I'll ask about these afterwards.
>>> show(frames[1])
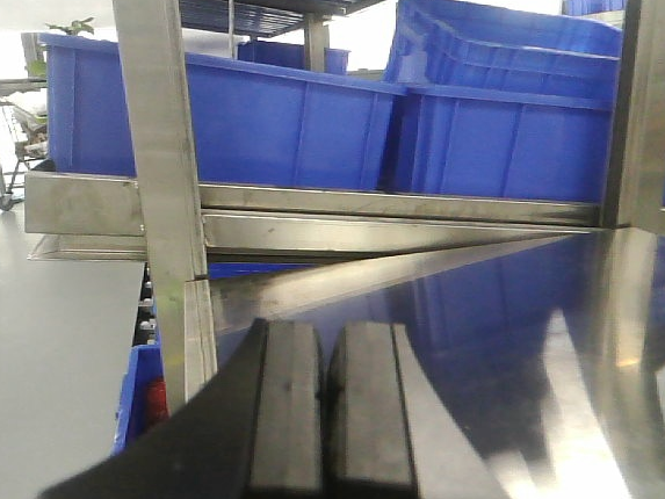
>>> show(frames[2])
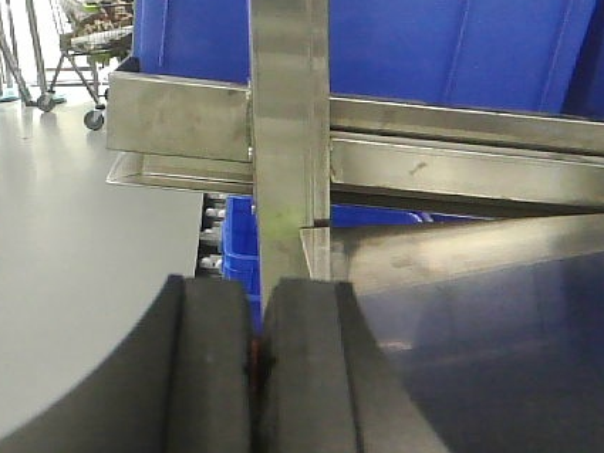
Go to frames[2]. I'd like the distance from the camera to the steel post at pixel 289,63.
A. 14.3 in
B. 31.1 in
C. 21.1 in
C
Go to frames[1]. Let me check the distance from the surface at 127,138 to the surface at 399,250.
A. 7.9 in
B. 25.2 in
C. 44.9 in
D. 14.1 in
D
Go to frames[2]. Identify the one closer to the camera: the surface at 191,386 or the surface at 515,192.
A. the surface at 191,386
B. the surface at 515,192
A
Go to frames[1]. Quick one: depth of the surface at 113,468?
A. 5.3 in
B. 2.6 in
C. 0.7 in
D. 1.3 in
B
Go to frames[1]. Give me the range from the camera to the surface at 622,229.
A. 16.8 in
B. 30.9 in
B
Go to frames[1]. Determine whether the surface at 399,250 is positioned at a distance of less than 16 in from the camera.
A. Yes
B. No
B
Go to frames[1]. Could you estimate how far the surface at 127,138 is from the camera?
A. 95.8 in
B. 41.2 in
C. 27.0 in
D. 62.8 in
C
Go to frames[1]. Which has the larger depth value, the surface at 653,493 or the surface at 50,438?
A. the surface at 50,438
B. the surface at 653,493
A
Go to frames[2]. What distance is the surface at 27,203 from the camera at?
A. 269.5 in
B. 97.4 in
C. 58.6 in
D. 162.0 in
B
